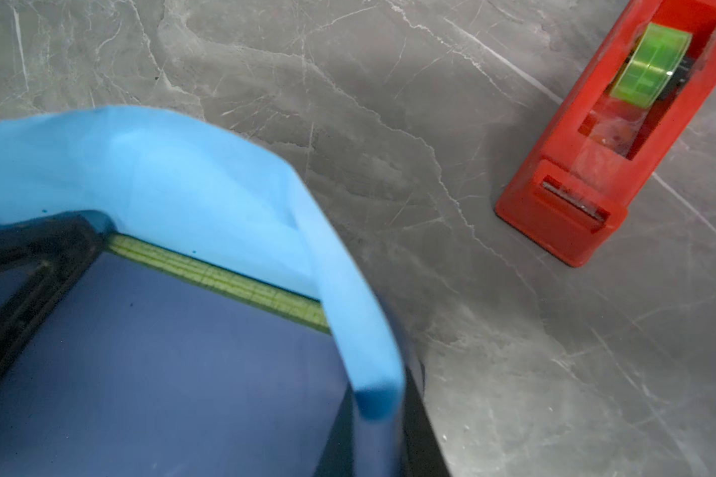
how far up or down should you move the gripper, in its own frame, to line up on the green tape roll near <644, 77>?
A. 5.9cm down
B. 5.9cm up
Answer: B. 5.9cm up
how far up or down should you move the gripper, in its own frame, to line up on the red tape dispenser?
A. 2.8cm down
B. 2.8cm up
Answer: B. 2.8cm up
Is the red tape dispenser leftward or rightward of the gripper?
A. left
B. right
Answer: B. right
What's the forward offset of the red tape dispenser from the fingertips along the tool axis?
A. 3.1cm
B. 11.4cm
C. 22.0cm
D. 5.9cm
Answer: B. 11.4cm
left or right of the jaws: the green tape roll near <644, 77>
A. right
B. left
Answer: A. right
